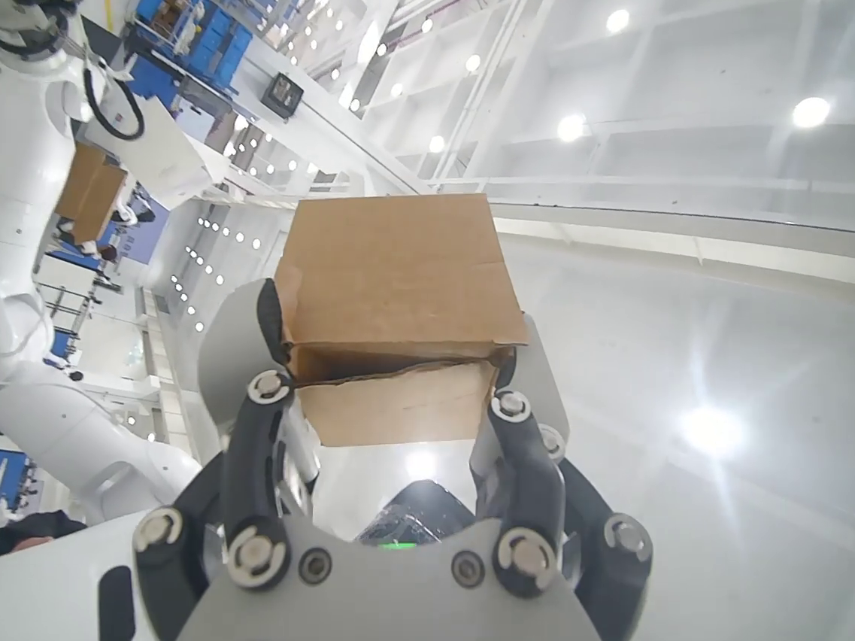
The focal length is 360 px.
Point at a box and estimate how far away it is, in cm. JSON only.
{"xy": [401, 310], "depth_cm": 11.0}
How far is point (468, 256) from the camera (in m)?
0.123
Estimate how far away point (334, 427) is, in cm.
12.8
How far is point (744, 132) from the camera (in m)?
3.947
